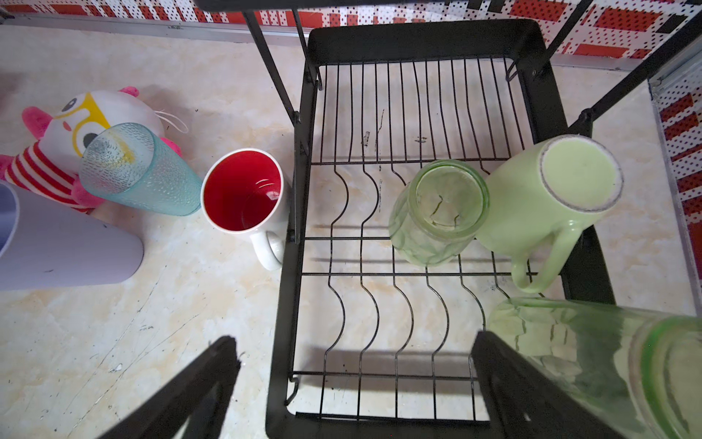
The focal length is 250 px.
[request] What is the forward (approach-axis) distance from the jaw tips to the dish rack @ column 418, row 37?
[reply] Roughly 31.6 centimetres.
[request] What is the forward (approach-axis) distance from the jaw tips to the pale-green mug @ column 547, row 198?
[reply] Roughly 10.1 centimetres.
[request] Relative to the TCP, is the dish rack @ column 418, row 37 off to the right?
[reply] Yes.
[request] Side offset from my fingertips to the pale-green mug @ column 547, row 198?
[reply] 13.7 centimetres to the right.
[request] The pale-green mug @ column 547, row 198: how far above or below the gripper axis, as the wrist camera sees it?
[reply] 2.0 centimetres up.
[request] In its own camera frame, must the tool tip rise or drop to point straight at the dish rack @ column 418, row 37?
[reply] Up.
